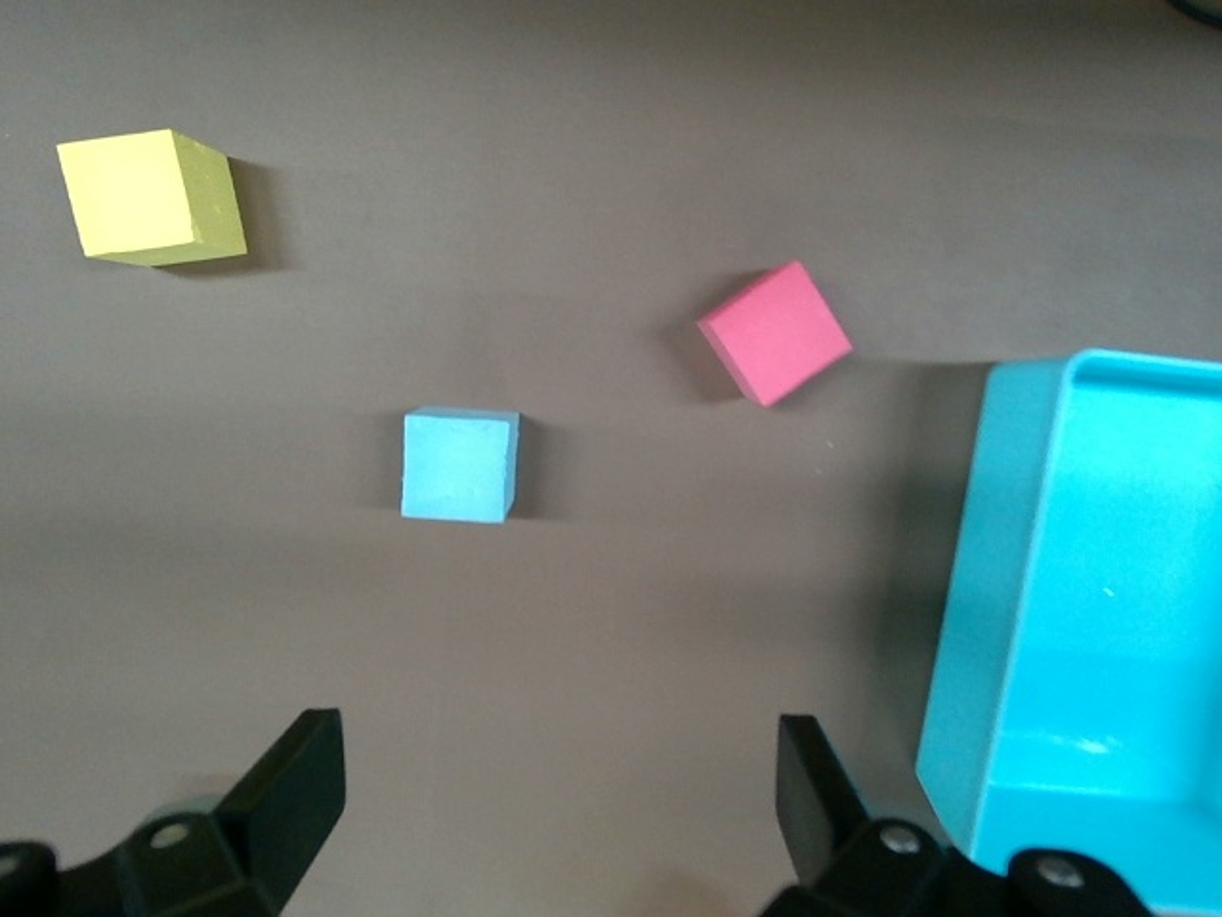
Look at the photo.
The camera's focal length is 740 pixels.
- the blue block at pixel column 461, row 453 distance from viewpoint (centimetres): 43.0
- the blue block at pixel column 461, row 453 physical width (centimetres): 6.3
